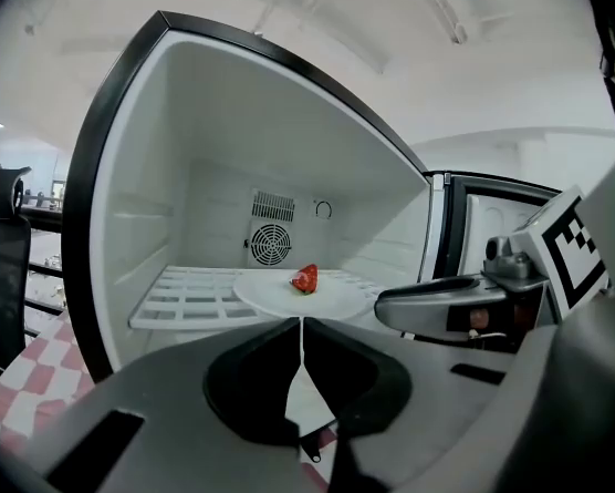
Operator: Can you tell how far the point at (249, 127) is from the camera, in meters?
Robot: Approx. 0.148m.
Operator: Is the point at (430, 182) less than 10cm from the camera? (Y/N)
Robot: N.
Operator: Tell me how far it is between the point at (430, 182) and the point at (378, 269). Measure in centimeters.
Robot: Approx. 18.6cm.
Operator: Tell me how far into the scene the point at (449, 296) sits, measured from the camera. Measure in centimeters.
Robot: Approx. 10.1cm.
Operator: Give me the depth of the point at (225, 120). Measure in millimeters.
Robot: Approx. 132mm.
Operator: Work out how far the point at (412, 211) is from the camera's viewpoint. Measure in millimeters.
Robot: Approx. 265mm.
